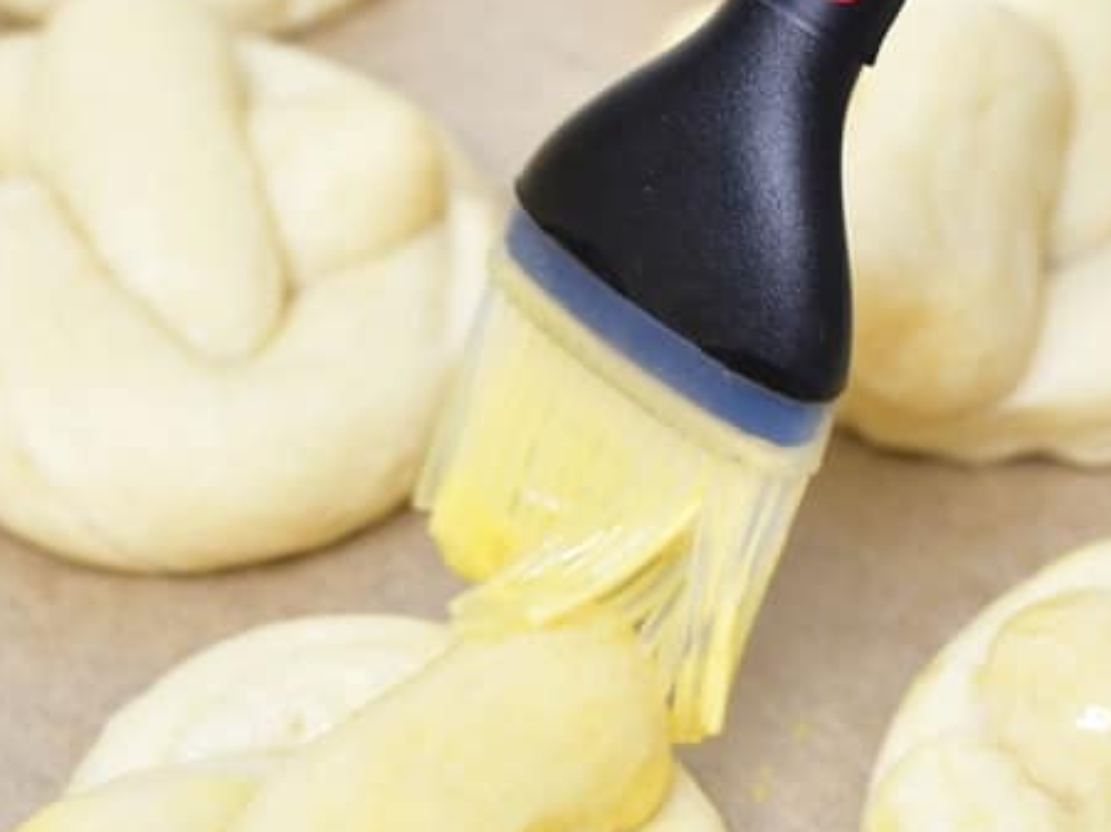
Order the blue band on brush and the spot at pixel (359, 18) by distance to the camera: which is closest?
Answer: the blue band on brush
At what distance from the camera does the spot at pixel (1035, 383) appear, in centimetres?
Answer: 51.0 cm
What's the as-the-crow-flies distance from the blue band on brush located at (660, 344) to the spot at pixel (1035, 383), in centimetres?
Answer: 8.9 cm
What is the depth value of the spot at pixel (129, 218), in centimetres?
Answer: 49.7 cm
